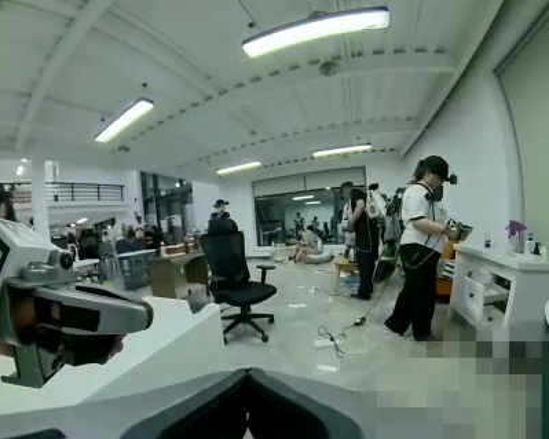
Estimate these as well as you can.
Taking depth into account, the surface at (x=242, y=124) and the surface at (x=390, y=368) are 3904mm apart.
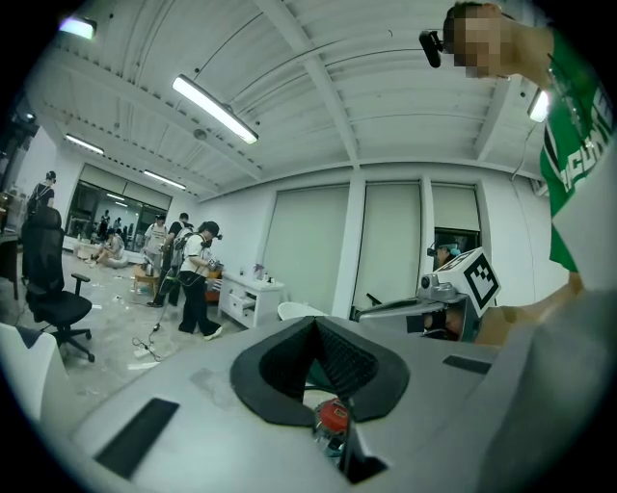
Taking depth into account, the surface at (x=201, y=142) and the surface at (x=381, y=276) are 3243mm apart.
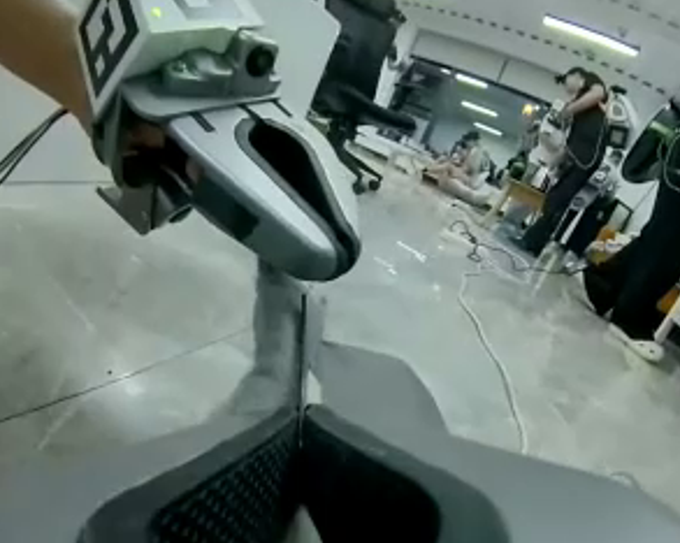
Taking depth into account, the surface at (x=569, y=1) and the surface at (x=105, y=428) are 5300mm apart.
